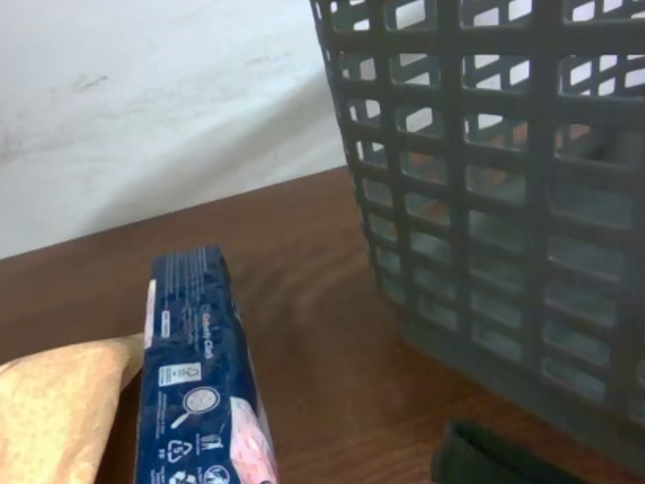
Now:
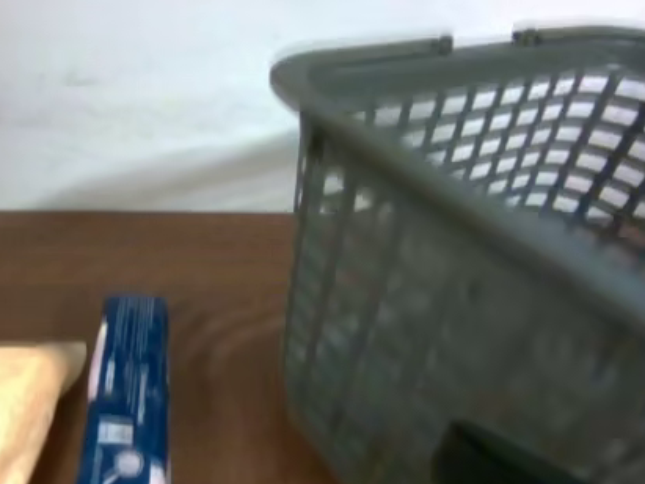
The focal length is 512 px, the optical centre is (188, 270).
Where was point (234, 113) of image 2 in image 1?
[253, 70]
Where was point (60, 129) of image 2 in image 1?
[84, 142]
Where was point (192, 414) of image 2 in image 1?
[285, 368]
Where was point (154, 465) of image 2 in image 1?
[235, 398]
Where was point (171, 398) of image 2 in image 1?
[257, 358]
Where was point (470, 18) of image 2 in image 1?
out of view
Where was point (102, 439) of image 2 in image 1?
[164, 382]
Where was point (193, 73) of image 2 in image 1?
[198, 39]
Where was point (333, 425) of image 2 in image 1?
[463, 311]
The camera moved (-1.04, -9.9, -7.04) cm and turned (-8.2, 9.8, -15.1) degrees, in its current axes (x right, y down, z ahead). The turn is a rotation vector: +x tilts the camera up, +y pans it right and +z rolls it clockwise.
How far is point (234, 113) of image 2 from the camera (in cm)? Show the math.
Same point in image 1: (253, 70)
Lens distortion: small
Corrected for the turn = (253, 70) rotated by (8.2, -9.8, 15.1) degrees = (230, -1)
Disparity in y = -1 − 113 = -114 px
Pixels from centre = -1 − 270 = -271 px
Depth = (focal length × move down − pixels from centre × move ahead) ÷ disparity = (512 × (-9.9) − (-271) × (-7.04)) ÷ (-114) = (-5068.8 − 1907.84) ÷ (-114) = -6976.64 ÷ (-114) = 61.2 cm
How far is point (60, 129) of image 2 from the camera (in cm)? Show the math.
Same point in image 1: (84, 142)
Lens distortion: small
Corrected for the turn = (84, 142) rotated by (8.2, -9.8, 15.1) degrees = (33, 15)
Disparity in y = 15 − 129 = -114 px
Pixels from centre = 15 − 270 = -255 px
Depth = (focal length × move down − pixels from centre × move ahead) ÷ disparity = (512 × (-9.9) − (-255) × (-7.04)) ÷ (-114) = (-5068.8 − 1795.2) ÷ (-114) = -6864 ÷ (-114) = 60.2 cm
